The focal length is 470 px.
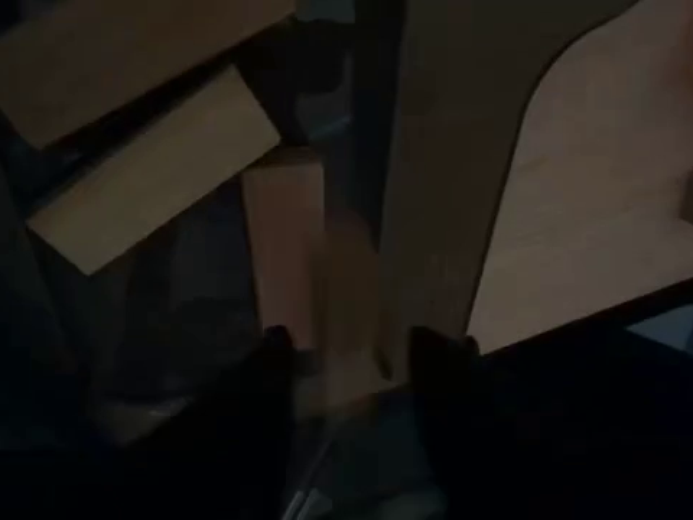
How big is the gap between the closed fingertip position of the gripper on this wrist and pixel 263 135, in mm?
64

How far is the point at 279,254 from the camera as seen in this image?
158 mm

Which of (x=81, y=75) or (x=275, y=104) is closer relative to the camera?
(x=81, y=75)

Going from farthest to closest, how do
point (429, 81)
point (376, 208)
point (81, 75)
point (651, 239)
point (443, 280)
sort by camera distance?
point (651, 239)
point (443, 280)
point (376, 208)
point (429, 81)
point (81, 75)

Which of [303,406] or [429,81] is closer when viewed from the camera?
[429,81]

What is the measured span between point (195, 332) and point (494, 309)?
5.56 inches

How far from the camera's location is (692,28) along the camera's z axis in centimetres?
17.2

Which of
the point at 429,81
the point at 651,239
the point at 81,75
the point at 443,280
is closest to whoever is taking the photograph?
the point at 81,75

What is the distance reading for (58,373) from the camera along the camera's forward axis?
0.180 m

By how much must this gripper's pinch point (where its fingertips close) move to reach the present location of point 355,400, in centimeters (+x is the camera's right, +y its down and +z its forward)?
(0.3, 5.2, 13.1)

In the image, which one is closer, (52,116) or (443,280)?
(52,116)

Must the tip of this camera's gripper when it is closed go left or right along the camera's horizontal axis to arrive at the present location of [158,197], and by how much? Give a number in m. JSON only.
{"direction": "left", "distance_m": 0.057}

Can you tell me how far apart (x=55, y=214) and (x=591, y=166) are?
0.197 metres

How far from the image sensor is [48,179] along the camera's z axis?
0.444ft

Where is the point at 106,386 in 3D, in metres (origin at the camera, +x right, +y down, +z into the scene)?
(-0.103, 0.054, 0.192)

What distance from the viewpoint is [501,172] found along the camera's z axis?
186 millimetres

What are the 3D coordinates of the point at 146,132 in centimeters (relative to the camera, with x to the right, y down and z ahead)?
(-5.4, -3.4, 12.2)

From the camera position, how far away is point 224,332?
0.192 metres

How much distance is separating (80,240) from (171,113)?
1.90 inches

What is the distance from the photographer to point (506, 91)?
6.51 inches

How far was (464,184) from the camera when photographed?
0.606ft

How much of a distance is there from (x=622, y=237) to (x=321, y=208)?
0.515ft

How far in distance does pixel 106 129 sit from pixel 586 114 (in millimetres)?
168

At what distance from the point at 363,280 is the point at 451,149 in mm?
63

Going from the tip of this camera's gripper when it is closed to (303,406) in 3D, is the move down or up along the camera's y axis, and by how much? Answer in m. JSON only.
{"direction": "down", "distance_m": 0.052}

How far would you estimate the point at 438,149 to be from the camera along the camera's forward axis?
0.173 m

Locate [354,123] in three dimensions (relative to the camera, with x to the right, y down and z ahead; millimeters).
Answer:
(2, -46, 158)
